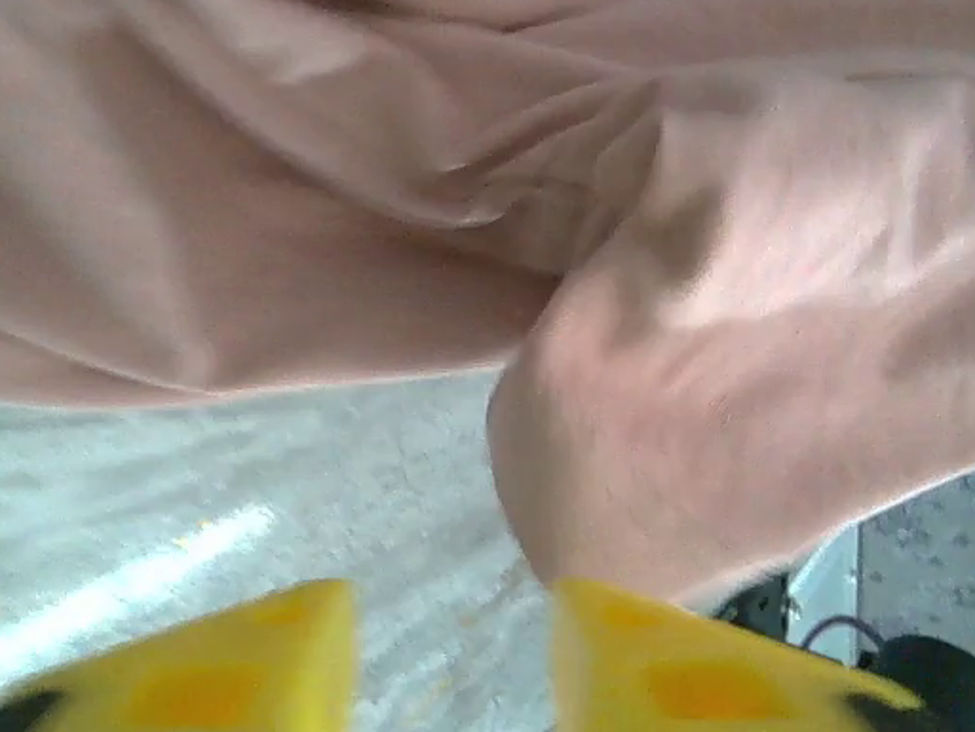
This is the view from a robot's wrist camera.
Which direction and how far sideways to align the fingertips with the pink cloth at column 175, row 139? Tell me briefly. -> 56 mm left.
How much distance separates the camera from the pink cloth at column 175, row 139? Tell me briefly. -> Maybe 150 mm.
Using the camera on my hand, how far up or down is the pink cloth at column 175, row 139 from where I point? Answer in a sentence. -> That's 43 mm up, gripper frame.
